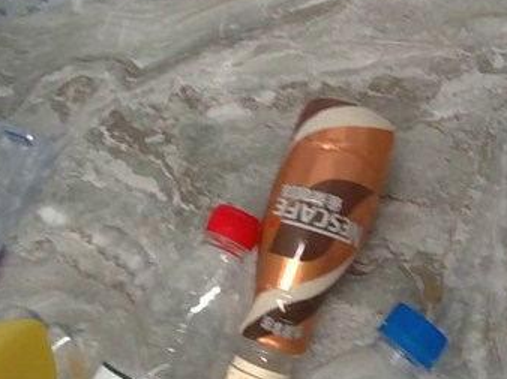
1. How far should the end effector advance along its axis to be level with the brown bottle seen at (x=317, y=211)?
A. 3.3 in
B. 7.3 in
B.
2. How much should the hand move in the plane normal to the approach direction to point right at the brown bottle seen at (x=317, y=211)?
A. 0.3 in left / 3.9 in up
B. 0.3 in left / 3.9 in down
B.
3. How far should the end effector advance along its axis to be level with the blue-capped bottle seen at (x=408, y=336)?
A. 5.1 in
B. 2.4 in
A.
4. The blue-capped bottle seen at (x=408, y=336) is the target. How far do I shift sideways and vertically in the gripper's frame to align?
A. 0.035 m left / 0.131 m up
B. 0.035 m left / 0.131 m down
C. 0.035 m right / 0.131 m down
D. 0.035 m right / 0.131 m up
C.
